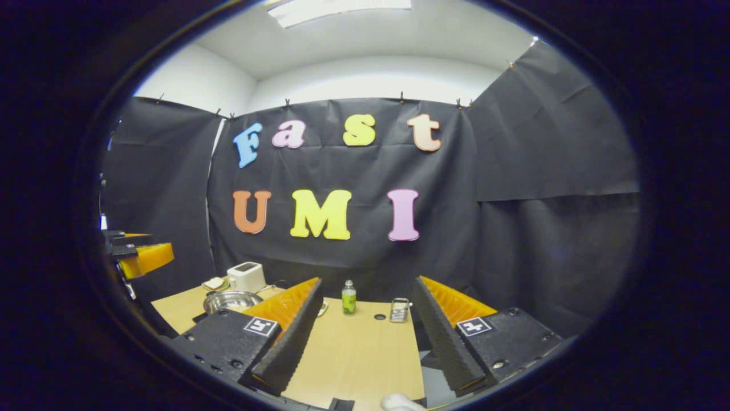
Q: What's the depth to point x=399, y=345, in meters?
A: I'd estimate 0.480 meters.
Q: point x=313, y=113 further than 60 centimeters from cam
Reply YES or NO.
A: YES
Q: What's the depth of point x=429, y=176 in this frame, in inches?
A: That's 37.2 inches.
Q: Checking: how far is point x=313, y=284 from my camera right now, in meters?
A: Somewhere near 0.133 meters.
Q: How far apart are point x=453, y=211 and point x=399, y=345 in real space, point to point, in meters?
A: It comes to 0.794 meters.
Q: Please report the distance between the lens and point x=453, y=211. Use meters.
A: Maybe 0.932 meters.
